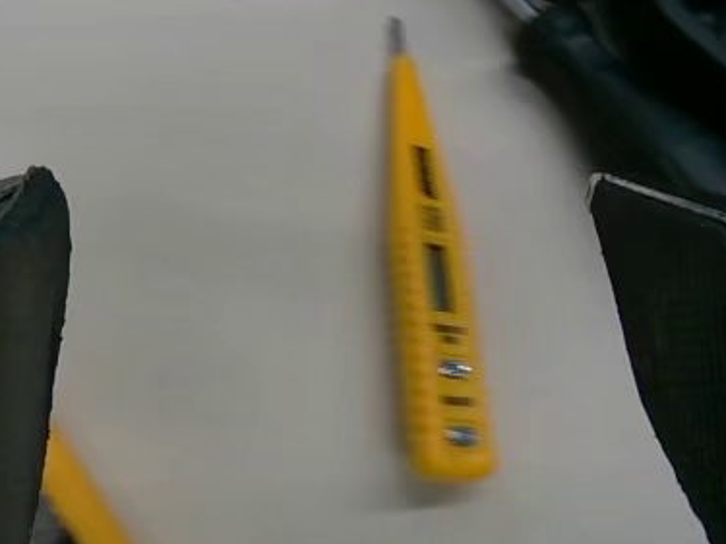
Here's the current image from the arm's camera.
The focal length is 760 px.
**Question:** The surface at (109, 527) nearer to the lens than the surface at (721, 372)? True or false?
**Answer:** False

**Question:** Distance from camera: which is greater, the surface at (479, 382) or the surface at (55, 202)?
**Answer:** The surface at (479, 382)

**Question:** From this vantage point, how far off is the surface at (20, 272)? Answer in cm.
**Answer:** Around 7.5cm

